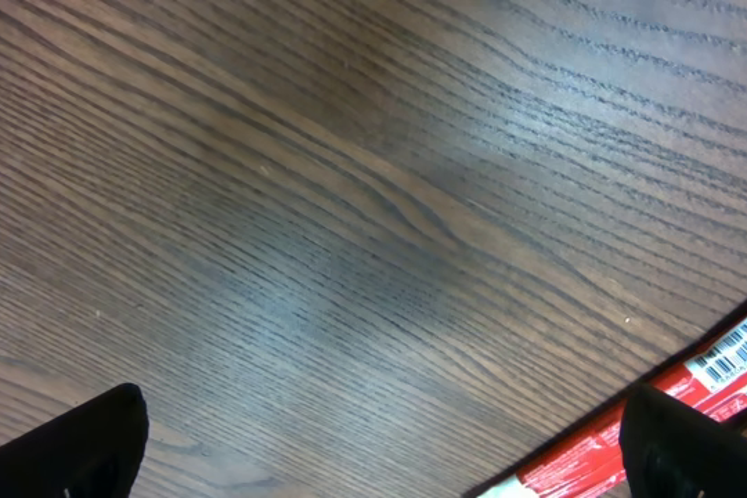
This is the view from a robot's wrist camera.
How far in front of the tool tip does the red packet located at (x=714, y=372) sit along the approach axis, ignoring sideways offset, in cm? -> 6.0 centimetres.
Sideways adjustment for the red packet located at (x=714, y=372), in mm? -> Right: 128 millimetres.
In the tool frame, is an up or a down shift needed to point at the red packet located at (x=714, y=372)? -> Down.
